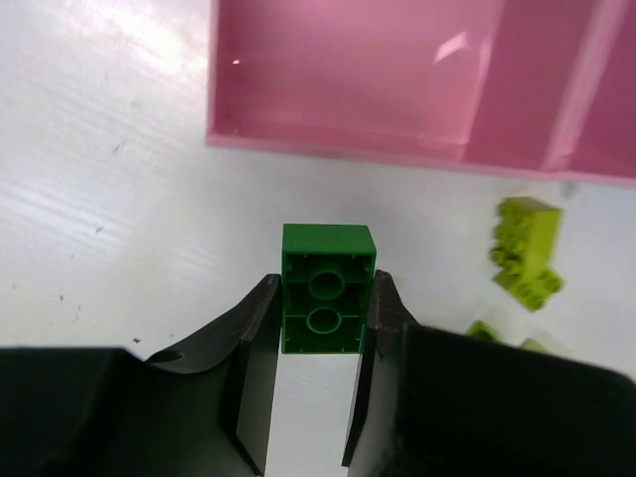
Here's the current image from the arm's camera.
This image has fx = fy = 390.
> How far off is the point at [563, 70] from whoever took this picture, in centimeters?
16.6
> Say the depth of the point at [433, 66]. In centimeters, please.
21.5
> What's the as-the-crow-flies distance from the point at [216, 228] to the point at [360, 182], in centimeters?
9.0
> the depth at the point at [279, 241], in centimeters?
24.0
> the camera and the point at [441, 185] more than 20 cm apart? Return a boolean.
true
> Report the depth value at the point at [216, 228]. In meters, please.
0.231
